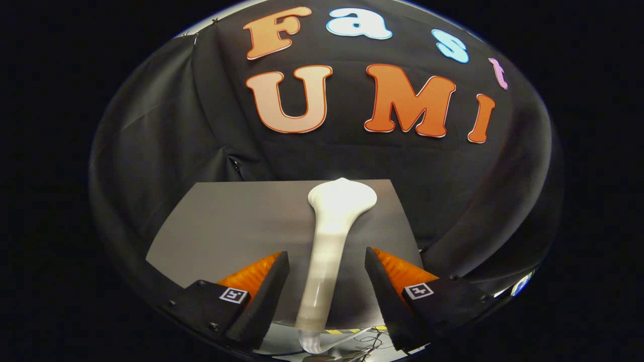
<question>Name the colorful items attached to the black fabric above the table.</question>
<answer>Cut-out letters</answer>
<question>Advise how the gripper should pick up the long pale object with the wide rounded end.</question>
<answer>Close the jaws gently around its narrow shaft, keeping it steady so the heavier-looking wide end doesn't tip.</answer>
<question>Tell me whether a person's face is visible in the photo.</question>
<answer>No, no face is visible.</answer>
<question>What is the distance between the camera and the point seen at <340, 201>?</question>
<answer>0.27 m.</answer>
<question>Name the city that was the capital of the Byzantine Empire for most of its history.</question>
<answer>Constantinople was its capital for most of its history.</answer>
